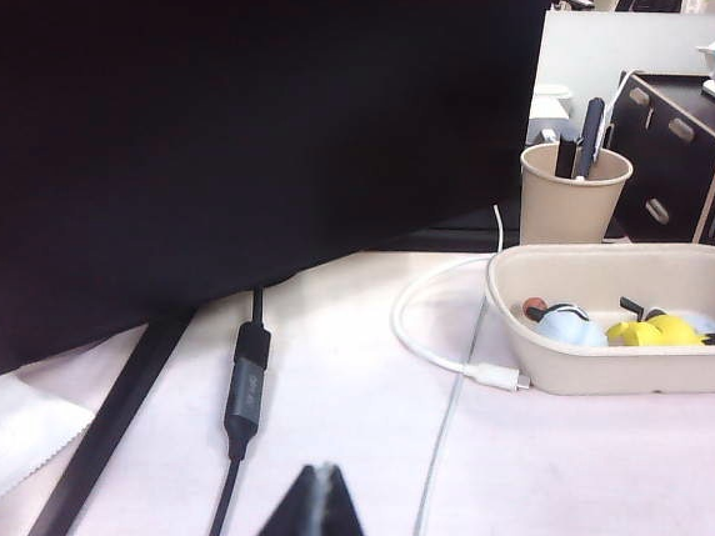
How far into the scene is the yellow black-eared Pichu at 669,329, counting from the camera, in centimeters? About 33.8 centimeters.
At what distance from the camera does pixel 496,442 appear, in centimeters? 30.4 centimeters.
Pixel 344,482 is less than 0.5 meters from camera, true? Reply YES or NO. YES.
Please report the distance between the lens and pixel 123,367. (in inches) About 14.0 inches from the camera.
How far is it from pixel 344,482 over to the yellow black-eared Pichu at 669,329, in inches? I'd say 8.4 inches.
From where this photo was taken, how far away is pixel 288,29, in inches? Somewhere near 11.1 inches.
